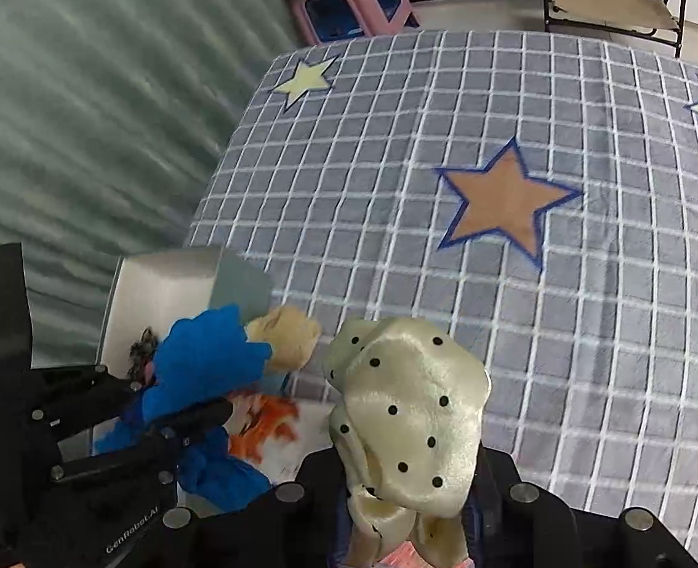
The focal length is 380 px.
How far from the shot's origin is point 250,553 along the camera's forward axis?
60 millimetres

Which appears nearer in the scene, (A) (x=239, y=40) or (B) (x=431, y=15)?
(A) (x=239, y=40)

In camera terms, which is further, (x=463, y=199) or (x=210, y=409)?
(x=463, y=199)

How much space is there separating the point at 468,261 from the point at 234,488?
0.289 meters

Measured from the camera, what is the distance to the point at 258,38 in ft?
3.537

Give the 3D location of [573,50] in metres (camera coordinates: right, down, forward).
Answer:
(0.285, -0.333, 0.380)

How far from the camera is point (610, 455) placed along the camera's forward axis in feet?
0.807

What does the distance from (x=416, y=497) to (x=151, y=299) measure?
51.2cm

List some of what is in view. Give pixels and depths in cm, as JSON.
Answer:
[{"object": "pink stool", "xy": [348, 0], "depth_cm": 104.5}, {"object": "orange-and-white cloth", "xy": [271, 419], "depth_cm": 31.8}]

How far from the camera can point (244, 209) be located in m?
0.507

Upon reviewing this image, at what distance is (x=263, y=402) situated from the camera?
1.080ft

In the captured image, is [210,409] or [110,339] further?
[110,339]

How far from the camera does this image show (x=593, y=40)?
14.56 inches

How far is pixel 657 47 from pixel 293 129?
4.303 feet

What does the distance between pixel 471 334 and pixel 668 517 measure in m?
0.268

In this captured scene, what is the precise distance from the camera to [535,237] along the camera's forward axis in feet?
1.110

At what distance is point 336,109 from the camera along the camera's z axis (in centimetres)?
50.3

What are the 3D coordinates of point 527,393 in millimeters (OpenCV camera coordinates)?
(155, 95, 296)
